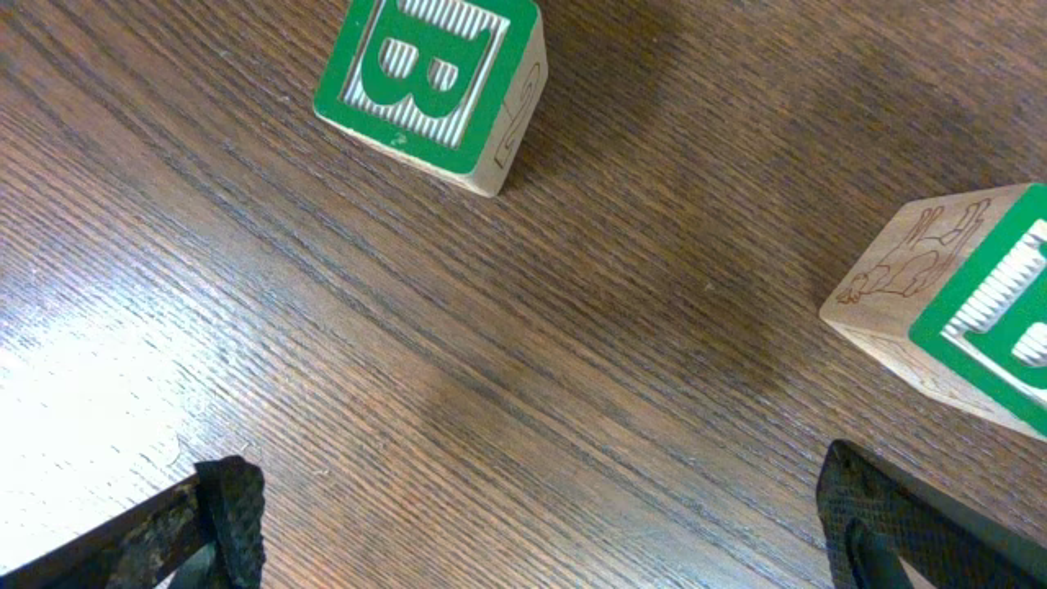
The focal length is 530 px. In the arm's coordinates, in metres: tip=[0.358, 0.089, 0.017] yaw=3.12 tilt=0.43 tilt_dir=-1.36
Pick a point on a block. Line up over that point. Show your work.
Block: at (434, 79)
Where the gripper would land: (532, 441)
Gap right in the image ≈ -0.015 m
Gap up in the image ≈ 0.070 m
Image right, in the arm's axes = (cos(yaw), sin(yaw)) = (cos(3.12), sin(3.12)) = (-1.000, 0.022)
Image up, in the arm's axes = (-sin(yaw), cos(yaw)) = (-0.022, -1.000)
Move = gap right × image right + gap up × image up = -0.015 × (-1.000, 0.022) + 0.070 × (-0.022, -1.000) = (0.013, -0.070) m
Target = tip + move = (0.358, 0.089) + (0.013, -0.070) = (0.371, 0.019) m
Distance to move = √(0.013² + (-0.070)²) = 0.071 m
Lined up before moving (within 0.02 m)? 0.071 ≥ 0.02, so no
